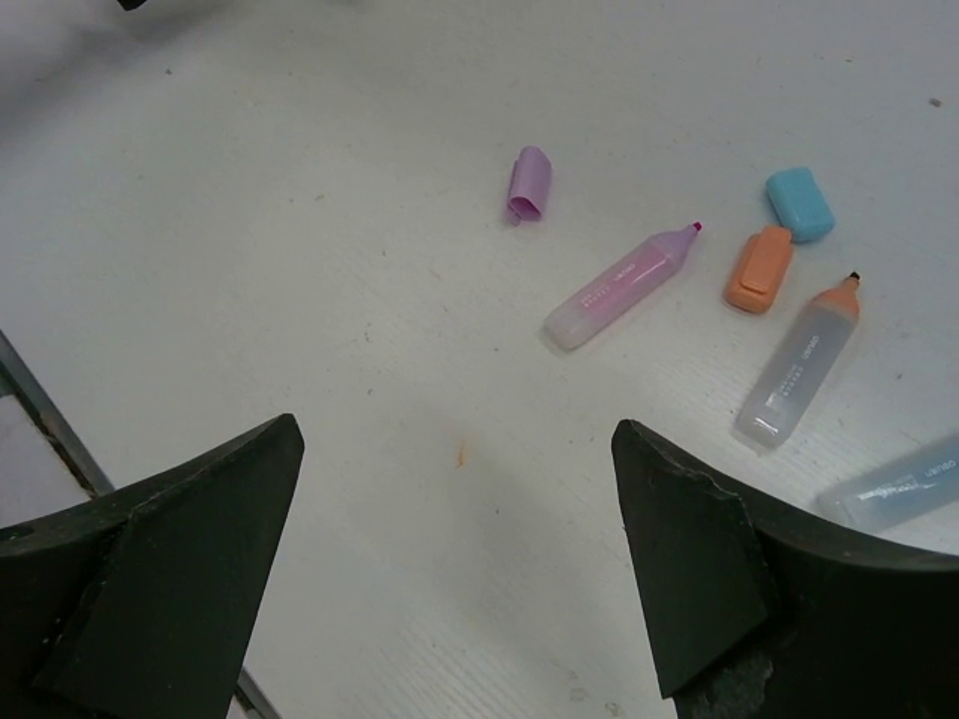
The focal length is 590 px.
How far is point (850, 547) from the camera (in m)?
0.07
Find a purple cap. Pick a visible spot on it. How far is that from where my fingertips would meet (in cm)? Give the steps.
Where the fingertips would meet: pixel (455, 433), depth ≈ 14.9 cm
Purple cap: pixel (531, 180), depth ≈ 33.7 cm
Forward = object depth - fingertip depth = 33.7 - 14.9 = 18.8 cm
Right of the fingertips ≈ 3.6 cm
Down from the fingertips ≈ -12.5 cm
Straight-line distance = √(forward² + right² + down²) = √(18.8² + 3.6² + (-12.5)²) = 22.9 cm
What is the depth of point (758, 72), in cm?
36.7
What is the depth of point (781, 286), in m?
0.31
